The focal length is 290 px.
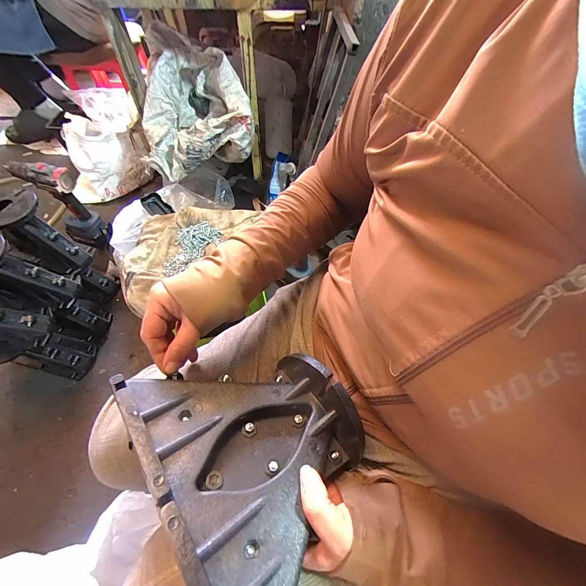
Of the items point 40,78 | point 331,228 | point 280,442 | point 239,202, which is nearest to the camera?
point 280,442

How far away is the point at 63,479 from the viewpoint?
617 millimetres

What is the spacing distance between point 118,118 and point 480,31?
46.06 inches

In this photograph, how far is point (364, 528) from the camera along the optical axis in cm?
20.5

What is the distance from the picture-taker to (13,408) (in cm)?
67.7

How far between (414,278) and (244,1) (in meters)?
0.77

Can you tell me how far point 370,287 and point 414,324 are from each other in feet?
0.14

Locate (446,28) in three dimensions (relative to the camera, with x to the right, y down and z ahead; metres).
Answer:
(0.081, -0.140, 0.152)

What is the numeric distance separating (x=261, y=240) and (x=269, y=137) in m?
0.72

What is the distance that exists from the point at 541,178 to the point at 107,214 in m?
1.16

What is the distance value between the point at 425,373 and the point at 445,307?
0.144 feet

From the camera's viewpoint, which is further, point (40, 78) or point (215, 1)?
point (40, 78)

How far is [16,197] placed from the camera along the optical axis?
60.8 centimetres

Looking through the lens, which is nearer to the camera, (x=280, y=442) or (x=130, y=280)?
(x=280, y=442)

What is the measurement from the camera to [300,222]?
0.33 meters

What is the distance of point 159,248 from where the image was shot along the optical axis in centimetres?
60.0

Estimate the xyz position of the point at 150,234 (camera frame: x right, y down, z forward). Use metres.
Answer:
(-0.313, -0.128, 0.635)

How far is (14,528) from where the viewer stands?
1.852ft

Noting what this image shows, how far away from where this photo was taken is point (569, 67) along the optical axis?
0.11 metres

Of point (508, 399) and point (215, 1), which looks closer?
point (508, 399)

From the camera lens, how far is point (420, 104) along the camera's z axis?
17.1 cm

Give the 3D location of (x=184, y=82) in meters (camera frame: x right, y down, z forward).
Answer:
(-0.302, -0.587, 0.803)

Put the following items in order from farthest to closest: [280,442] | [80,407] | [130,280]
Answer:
[80,407]
[130,280]
[280,442]
